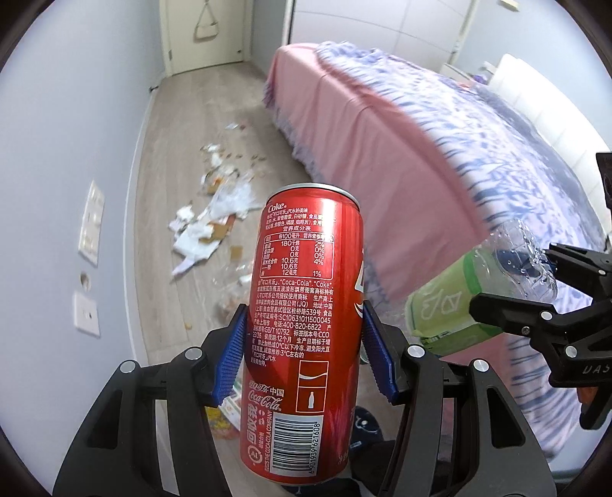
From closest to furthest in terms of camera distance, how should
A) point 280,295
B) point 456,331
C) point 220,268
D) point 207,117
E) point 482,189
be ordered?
1. point 280,295
2. point 456,331
3. point 482,189
4. point 220,268
5. point 207,117

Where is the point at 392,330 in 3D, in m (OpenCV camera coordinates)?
(0.037, 0.035, 0.091)

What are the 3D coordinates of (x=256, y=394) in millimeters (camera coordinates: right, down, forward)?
(-20, 61, 84)

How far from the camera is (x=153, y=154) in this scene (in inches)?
39.75

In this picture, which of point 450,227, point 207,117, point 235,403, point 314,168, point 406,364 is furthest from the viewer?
point 207,117

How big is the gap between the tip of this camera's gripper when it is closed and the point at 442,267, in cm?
42.3

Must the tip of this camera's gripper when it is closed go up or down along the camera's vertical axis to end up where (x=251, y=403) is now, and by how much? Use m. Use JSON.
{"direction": "down", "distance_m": 0.032}

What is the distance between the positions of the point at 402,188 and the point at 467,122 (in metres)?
0.536

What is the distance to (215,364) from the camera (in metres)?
0.072

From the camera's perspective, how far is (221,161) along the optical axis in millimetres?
1010

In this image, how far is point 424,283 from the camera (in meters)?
0.503

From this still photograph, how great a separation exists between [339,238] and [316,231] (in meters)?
0.011

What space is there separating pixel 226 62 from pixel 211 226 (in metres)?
2.231

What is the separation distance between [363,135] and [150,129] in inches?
53.60

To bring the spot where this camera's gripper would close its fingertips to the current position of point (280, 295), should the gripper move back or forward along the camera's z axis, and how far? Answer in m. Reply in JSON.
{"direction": "back", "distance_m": 0.037}

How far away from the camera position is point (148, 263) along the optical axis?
725mm

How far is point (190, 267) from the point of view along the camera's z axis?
2.442ft

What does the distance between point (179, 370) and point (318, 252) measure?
2.79 inches

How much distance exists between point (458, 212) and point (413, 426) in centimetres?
43.1

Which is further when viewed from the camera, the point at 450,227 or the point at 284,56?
the point at 284,56

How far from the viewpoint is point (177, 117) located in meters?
1.202

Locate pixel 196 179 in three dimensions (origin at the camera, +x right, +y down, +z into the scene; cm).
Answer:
(-47.9, -30.5, 94.0)

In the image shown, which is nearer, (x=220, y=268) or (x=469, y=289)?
(x=469, y=289)

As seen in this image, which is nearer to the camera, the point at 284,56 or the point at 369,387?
the point at 369,387

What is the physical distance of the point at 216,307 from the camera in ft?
2.269

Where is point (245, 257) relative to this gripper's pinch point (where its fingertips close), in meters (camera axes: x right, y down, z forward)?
(-0.200, -0.003, 0.658)

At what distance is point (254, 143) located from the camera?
1.101 meters
